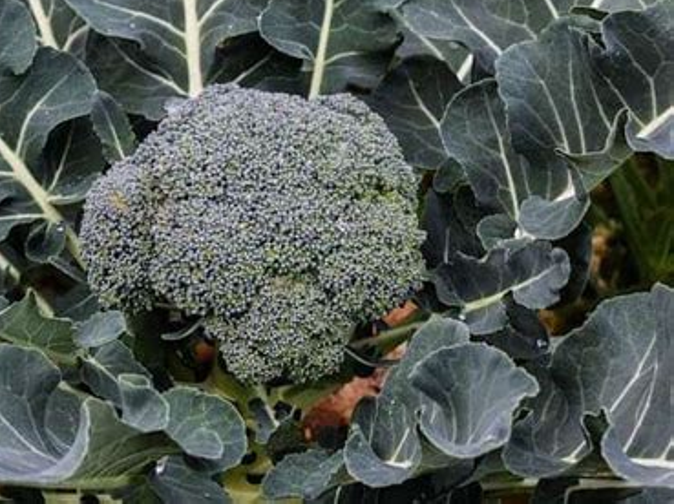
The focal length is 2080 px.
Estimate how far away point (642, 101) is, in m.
1.001
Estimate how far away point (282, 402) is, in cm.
105.8
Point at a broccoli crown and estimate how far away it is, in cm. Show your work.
Position in the image: (262, 225)
Opposite edges: (86, 221), (422, 236)
Span in pixels = sqrt((422 - 86)^2 + (236 - 221)^2) = 336 px
Actual span ≈ 16.3 cm
Depth = focal length * actual span / span in pixels = 2080 * 16.3 / 336 = 100.9 cm
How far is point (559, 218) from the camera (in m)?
1.005
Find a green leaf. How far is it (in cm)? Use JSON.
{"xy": [26, 428], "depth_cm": 90.6}
